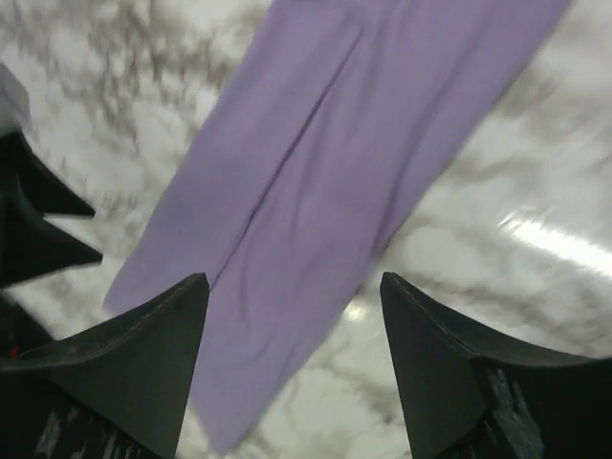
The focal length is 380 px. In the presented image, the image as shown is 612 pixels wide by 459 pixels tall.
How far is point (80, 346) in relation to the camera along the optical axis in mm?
79

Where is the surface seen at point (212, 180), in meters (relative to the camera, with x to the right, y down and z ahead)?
(-0.100, -0.054, 0.393)

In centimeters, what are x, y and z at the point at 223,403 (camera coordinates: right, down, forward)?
(-8.9, 17.9, 39.0)

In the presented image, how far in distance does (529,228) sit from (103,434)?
0.30 metres

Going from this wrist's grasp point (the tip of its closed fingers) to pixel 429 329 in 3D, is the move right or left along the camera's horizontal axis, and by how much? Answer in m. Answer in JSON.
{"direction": "right", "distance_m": 0.035}

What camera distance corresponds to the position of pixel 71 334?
1.586 ft

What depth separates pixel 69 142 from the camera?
1.602 feet

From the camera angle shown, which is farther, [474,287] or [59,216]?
[59,216]

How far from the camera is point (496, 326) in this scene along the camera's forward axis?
0.29 meters

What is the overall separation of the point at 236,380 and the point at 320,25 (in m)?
0.36

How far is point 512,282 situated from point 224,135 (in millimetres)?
299

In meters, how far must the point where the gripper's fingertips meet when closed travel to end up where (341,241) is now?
0.19

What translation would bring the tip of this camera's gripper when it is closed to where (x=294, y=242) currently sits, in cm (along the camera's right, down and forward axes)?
(-0.8, -0.9, 20.8)

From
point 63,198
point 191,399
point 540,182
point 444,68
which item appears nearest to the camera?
point 540,182

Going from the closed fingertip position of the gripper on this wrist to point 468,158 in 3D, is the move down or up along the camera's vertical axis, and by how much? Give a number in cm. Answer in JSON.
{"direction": "up", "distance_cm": 7.8}

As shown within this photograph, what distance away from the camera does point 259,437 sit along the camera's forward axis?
37.2 centimetres

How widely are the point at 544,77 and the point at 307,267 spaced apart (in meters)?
0.24

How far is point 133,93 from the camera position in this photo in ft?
1.46

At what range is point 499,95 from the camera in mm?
292

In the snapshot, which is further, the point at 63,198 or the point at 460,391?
the point at 63,198

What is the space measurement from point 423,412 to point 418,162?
252mm

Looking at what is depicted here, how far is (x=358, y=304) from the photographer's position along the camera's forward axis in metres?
0.33

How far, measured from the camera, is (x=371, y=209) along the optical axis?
33.0cm

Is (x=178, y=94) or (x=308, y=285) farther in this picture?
(x=178, y=94)

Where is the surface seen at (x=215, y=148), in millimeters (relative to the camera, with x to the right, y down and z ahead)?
(-97, -86, 392)

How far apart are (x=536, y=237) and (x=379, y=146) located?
0.472 ft

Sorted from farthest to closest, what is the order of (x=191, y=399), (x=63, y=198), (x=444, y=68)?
(x=191, y=399) → (x=63, y=198) → (x=444, y=68)
